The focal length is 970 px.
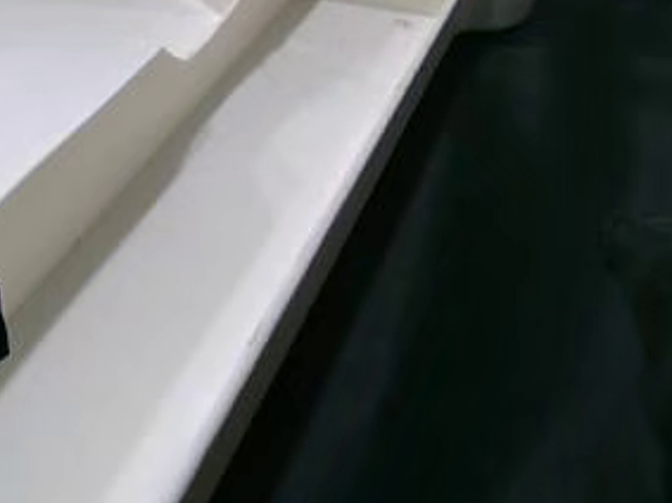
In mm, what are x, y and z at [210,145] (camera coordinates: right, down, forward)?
(-31, -26, 234)

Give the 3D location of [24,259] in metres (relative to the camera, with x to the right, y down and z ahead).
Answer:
(-0.060, 0.002, 0.183)

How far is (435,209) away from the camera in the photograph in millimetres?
237

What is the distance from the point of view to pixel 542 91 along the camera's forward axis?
288 mm

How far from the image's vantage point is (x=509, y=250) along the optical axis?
0.761 feet

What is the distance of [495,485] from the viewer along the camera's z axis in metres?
0.183

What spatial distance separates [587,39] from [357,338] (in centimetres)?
16.5

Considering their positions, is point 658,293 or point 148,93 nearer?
point 658,293

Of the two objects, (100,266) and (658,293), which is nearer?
(658,293)

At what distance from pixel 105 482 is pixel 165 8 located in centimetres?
16.2

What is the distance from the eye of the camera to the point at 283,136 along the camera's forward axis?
244mm

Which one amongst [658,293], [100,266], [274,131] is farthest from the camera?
[274,131]

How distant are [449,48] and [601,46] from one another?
0.181 feet

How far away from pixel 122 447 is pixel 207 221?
6.0cm

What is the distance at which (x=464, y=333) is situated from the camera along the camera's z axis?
210 millimetres

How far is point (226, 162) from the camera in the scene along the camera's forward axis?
231mm

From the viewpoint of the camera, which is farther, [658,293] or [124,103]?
[124,103]

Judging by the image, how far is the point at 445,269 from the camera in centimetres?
22.2

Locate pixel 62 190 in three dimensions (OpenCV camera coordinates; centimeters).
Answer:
(-5.4, -1.2, 19.0)

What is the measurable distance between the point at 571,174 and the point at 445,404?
9.2cm

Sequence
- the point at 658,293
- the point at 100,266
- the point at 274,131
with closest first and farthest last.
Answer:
the point at 658,293 < the point at 100,266 < the point at 274,131

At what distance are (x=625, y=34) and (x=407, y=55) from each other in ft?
0.284

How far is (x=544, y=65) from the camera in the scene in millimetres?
300
